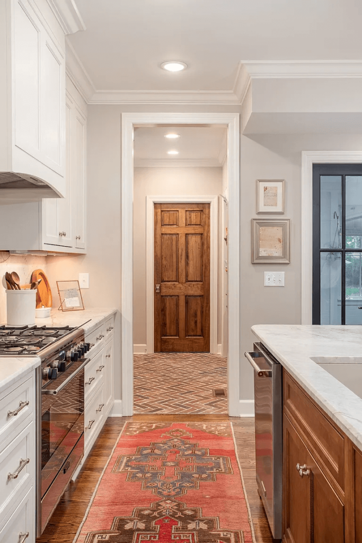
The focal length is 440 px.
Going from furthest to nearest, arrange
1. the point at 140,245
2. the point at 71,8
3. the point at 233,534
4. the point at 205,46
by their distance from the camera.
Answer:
the point at 140,245 → the point at 205,46 → the point at 71,8 → the point at 233,534

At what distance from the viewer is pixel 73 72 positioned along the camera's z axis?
318 centimetres

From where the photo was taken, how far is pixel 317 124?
3508 mm

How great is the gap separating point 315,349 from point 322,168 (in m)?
2.44

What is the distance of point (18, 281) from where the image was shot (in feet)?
9.64

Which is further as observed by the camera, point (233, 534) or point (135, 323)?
point (135, 323)

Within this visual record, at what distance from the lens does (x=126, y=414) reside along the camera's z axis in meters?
3.77

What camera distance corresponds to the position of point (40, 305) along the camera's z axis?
3322 mm

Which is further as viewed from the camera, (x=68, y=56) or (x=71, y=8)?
(x=68, y=56)

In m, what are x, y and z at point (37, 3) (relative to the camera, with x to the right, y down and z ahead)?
(-0.70, -1.31, 2.15)

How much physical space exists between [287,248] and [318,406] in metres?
2.54

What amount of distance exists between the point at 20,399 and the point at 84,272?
7.31 feet

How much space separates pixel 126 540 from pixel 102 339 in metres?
1.45

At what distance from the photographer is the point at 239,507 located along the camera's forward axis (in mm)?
2334

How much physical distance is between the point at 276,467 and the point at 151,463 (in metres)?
1.21

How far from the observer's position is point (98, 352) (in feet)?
10.2

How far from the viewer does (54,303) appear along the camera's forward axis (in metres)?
3.71

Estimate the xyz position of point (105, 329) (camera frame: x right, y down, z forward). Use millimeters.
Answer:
(-580, 447, 3391)

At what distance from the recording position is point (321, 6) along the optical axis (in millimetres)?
2469

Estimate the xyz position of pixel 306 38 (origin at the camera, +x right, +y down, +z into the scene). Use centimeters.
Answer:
(81, -150, 284)

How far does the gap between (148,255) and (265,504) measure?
15.1ft

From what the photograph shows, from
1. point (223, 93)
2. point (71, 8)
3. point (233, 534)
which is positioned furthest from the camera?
point (223, 93)

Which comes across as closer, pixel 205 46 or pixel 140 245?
pixel 205 46
